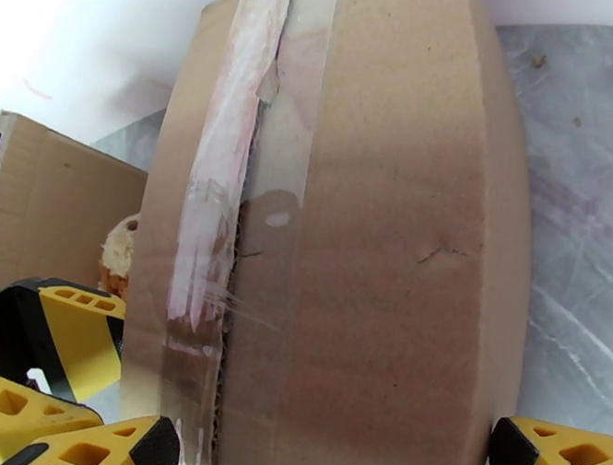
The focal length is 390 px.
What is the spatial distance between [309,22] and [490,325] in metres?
0.10

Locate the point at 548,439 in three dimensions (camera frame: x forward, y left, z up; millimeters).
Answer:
(59, -49, -43)

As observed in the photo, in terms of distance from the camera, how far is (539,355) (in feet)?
0.60

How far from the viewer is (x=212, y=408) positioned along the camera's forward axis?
0.09 metres

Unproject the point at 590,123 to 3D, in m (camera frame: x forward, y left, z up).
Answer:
(0.193, -0.184, 0.075)

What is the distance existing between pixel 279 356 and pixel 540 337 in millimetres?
176

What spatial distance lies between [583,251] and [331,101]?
0.18 m

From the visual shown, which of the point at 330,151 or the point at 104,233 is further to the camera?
the point at 104,233

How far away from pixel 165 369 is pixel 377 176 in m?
0.08

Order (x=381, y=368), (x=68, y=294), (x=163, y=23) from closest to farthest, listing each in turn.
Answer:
(x=381, y=368) → (x=68, y=294) → (x=163, y=23)

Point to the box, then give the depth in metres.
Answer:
[365, 245], 0.079 metres

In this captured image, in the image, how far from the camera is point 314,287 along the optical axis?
0.275 ft

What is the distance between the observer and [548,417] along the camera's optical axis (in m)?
0.17

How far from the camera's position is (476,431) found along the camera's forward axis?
0.202 ft

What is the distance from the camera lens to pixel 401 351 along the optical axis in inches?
2.75

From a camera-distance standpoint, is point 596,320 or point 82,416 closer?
point 82,416

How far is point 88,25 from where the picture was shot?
12.26 inches

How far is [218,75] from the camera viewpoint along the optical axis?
13.2cm
